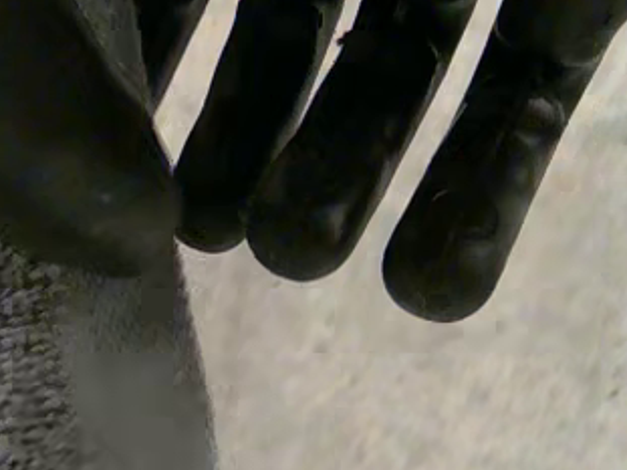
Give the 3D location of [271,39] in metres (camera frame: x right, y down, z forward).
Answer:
(-0.007, -0.032, 0.134)

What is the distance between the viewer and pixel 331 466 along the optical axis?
676mm

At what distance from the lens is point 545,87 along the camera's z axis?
12.0cm

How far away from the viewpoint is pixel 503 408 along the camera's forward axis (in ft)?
2.13

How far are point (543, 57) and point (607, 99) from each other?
0.59 meters

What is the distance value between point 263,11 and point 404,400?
0.57 m

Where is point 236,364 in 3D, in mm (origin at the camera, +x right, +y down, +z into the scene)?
(-70, 117, 713)

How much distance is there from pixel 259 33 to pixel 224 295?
0.60 meters

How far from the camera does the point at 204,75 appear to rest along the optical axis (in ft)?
2.52

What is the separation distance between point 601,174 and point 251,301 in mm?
303

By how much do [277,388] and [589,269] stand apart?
0.27 meters

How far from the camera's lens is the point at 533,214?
26.30 inches

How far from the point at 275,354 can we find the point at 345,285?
87 mm

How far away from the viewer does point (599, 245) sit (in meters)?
0.65

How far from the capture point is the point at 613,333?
0.64 meters

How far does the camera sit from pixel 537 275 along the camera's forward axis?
65.9 centimetres

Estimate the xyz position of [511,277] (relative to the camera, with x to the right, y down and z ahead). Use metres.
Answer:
(0.156, 0.035, 0.663)

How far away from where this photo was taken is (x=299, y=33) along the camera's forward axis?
13.5 cm
